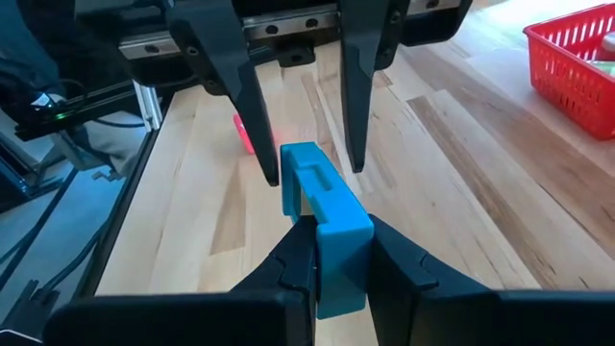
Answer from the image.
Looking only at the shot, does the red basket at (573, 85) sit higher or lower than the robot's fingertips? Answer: The red basket at (573, 85) is higher in the shot.
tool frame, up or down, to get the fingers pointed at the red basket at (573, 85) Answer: You'd move up.
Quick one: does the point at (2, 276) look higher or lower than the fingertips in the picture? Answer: In the picture, the point at (2, 276) appears lower than the fingertips.
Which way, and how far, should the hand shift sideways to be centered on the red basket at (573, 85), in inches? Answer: Best guess: 7.5 in to the right.
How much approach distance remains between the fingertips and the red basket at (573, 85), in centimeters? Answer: About 15.2 cm, forward only.
